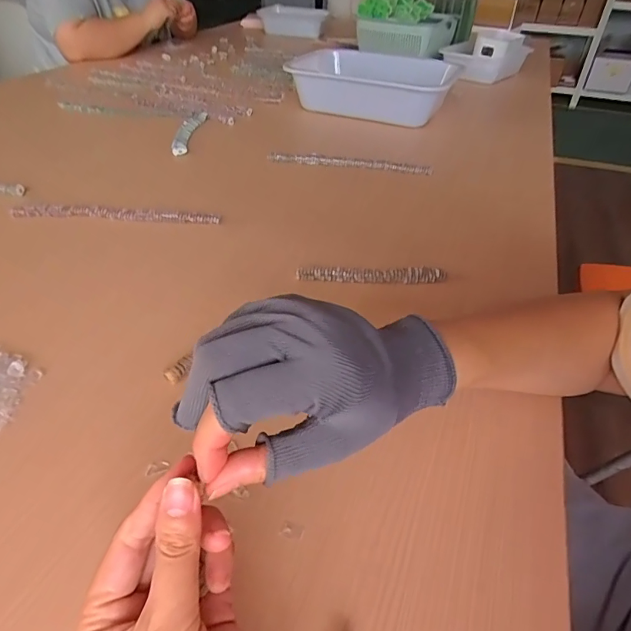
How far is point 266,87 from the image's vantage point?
39.72 inches

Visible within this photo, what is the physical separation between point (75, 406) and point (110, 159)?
0.599 meters

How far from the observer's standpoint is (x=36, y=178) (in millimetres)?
798

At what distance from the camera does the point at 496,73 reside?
110.9 cm

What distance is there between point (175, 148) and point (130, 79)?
42.6cm

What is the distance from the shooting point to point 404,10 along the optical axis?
3.632 feet

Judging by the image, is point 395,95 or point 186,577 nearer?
point 186,577

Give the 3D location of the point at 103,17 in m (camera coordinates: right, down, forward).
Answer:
(-0.544, -0.762, 1.169)

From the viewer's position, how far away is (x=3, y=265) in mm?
484

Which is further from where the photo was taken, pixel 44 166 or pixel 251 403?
pixel 44 166

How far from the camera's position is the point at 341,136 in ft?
3.132

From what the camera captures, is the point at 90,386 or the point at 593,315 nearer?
the point at 593,315

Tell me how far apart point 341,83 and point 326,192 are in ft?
0.792

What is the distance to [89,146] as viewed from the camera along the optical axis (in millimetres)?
801

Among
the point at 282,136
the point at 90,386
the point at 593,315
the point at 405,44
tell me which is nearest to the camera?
the point at 593,315

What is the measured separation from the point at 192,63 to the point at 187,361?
1.022 meters

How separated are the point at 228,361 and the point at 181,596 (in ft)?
0.308

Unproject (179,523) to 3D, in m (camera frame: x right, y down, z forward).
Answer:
(-0.057, 0.087, 0.189)

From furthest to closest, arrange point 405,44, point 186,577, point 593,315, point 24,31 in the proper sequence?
point 24,31 > point 405,44 > point 593,315 > point 186,577

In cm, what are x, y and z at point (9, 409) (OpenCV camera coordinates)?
(-23.0, 7.1, 34.0)

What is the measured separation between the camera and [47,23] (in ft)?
3.779

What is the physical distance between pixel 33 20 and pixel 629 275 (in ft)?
5.270

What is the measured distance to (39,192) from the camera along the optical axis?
2.617 ft
